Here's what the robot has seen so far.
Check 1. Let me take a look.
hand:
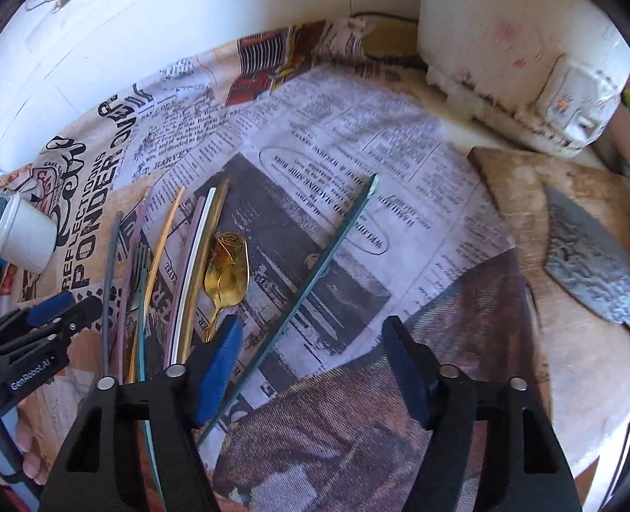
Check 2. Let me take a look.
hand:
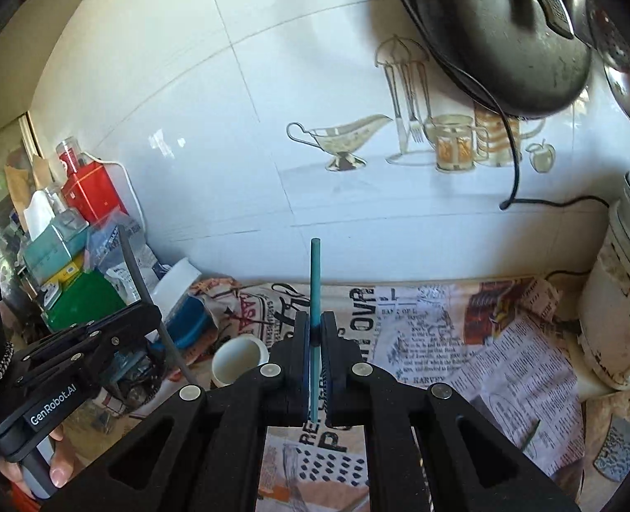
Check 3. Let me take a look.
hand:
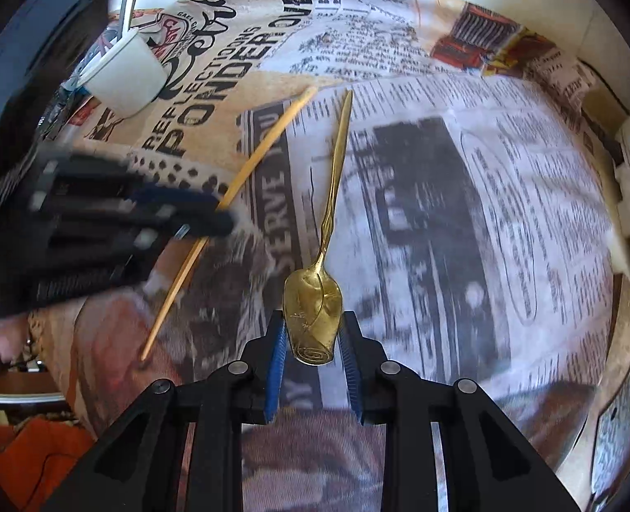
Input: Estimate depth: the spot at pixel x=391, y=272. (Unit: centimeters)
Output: ~13.0 centimetres
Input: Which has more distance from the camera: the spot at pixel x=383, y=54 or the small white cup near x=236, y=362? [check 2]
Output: the small white cup near x=236, y=362
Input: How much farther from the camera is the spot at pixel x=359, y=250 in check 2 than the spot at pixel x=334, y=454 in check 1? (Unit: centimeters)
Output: 28.6 centimetres
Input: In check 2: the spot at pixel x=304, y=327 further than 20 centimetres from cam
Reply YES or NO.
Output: NO
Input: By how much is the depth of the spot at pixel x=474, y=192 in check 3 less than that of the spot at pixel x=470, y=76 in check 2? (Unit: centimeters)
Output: 2.9 centimetres
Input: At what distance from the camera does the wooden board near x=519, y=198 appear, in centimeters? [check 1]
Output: ~14.4 centimetres
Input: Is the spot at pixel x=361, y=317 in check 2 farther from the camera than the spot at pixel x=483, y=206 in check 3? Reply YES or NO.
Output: YES
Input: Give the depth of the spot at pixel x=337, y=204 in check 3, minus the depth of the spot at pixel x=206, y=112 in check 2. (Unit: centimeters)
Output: -16.3 centimetres
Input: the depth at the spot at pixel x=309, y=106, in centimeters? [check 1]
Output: ~22.2 centimetres
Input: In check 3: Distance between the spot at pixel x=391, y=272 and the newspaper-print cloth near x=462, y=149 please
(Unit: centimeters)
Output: ~10.0 centimetres
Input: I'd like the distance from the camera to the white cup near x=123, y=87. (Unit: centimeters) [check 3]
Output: ~17.0 centimetres
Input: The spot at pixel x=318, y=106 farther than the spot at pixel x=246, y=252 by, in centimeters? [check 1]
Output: ~6.1 centimetres
